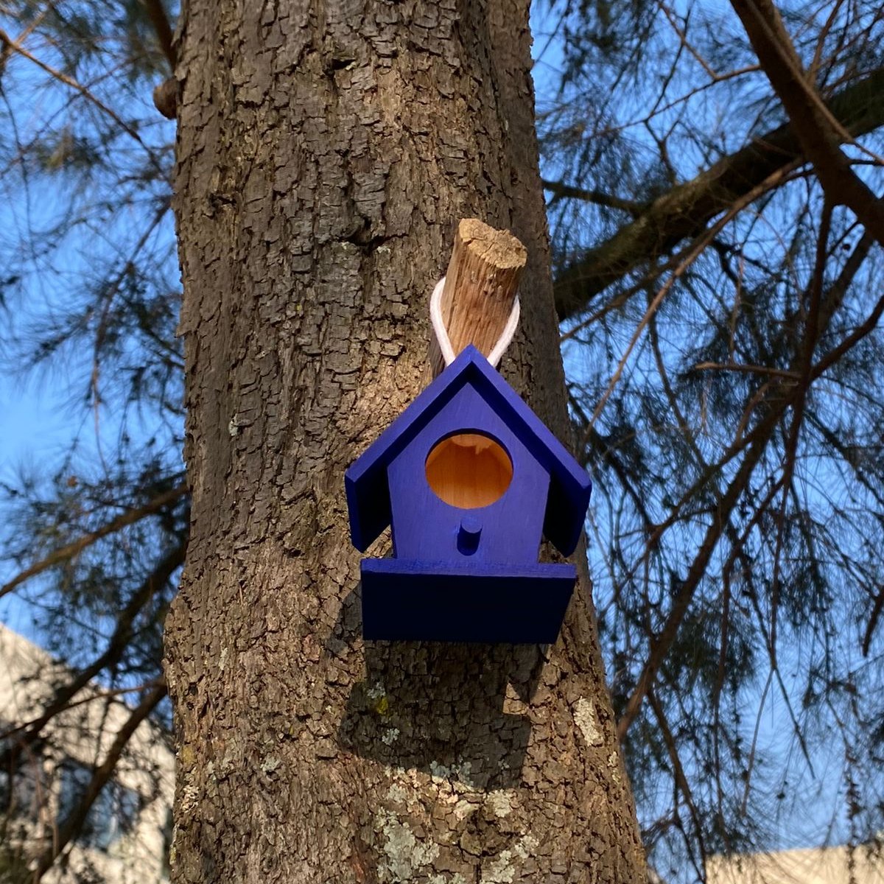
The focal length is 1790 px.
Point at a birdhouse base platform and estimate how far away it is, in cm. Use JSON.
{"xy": [464, 601], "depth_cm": 92.0}
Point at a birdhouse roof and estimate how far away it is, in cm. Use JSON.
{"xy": [516, 419], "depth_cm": 97.5}
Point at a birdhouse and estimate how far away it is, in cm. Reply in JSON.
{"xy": [467, 516], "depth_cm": 94.9}
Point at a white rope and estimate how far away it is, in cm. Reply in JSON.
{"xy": [445, 331], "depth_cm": 99.6}
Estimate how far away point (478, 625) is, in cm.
93.8
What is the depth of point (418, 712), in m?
0.939
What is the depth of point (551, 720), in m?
0.957
